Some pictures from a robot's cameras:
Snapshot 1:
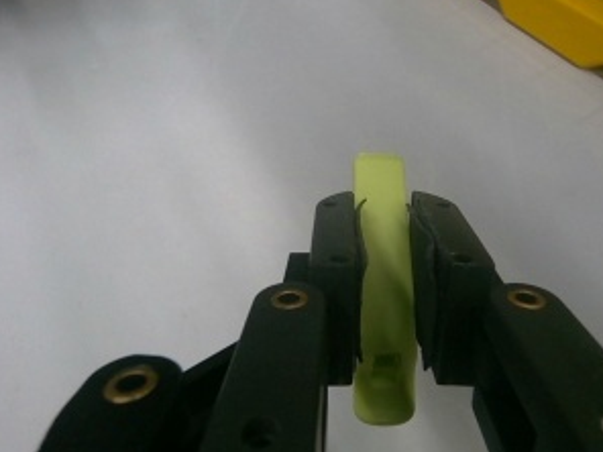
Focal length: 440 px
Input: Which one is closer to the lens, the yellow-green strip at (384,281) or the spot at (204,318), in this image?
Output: The yellow-green strip at (384,281).
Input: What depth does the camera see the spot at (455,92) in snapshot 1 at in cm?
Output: Approx. 19.3 cm.
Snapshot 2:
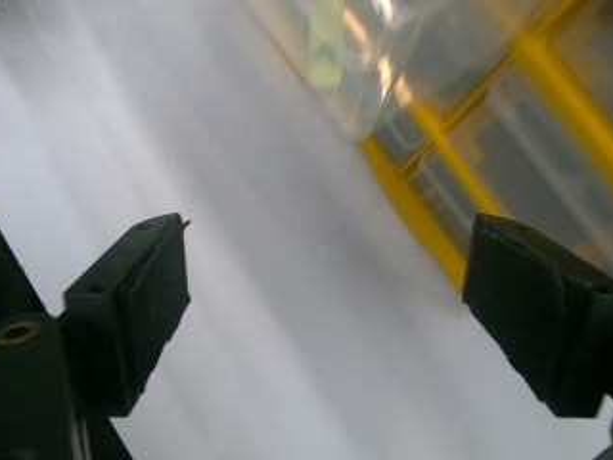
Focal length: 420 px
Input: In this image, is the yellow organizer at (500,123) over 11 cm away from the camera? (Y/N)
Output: Y.
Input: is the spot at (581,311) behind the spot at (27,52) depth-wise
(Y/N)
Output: N.
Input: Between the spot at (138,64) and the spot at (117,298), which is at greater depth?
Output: The spot at (138,64).
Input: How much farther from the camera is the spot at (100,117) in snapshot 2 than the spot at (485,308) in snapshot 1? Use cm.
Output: 30.6 cm.
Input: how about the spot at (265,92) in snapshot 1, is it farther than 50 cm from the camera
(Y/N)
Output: N.
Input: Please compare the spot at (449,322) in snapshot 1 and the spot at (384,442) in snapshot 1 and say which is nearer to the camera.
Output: The spot at (449,322) in snapshot 1.
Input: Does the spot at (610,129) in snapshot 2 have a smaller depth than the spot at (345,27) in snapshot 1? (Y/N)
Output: Y.
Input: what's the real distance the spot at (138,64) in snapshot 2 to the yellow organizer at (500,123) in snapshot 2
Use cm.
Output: Approx. 32.3 cm.
